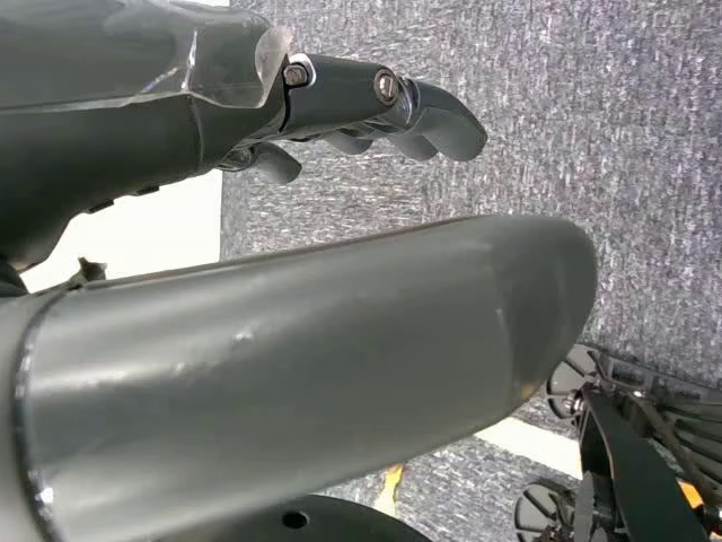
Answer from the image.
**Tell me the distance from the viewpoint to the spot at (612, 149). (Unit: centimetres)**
About 55.0 cm.

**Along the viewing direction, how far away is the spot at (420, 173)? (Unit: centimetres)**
About 73.8 cm.

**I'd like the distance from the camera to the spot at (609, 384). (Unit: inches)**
About 21.4 in.

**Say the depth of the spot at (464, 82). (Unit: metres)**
About 0.677 m.

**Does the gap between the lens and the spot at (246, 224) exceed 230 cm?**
No.

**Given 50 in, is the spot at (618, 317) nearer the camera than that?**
Yes.

